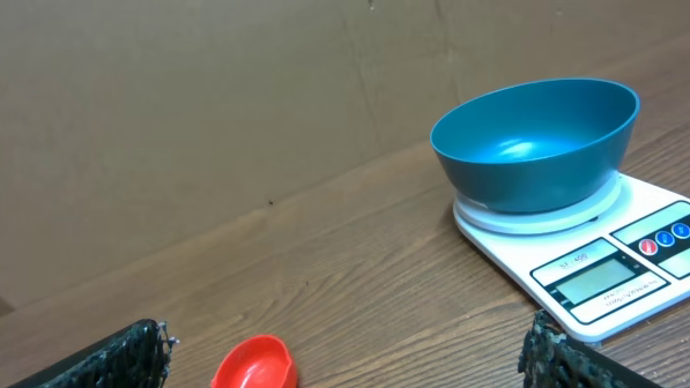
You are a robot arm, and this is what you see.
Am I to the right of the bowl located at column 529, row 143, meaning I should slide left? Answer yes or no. No
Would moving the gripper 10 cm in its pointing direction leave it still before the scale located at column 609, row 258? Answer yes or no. Yes
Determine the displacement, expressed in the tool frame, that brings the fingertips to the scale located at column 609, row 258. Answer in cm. The gripper should go 19 cm right, 8 cm down and 16 cm forward.
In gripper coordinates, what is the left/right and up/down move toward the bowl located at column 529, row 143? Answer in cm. The alignment correction needed for the bowl located at column 529, row 143 in gripper coordinates is 19 cm right and 4 cm down.
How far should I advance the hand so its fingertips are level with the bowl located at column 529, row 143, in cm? 32 cm.
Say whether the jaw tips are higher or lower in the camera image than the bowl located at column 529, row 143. The jaw tips are lower in the camera image.
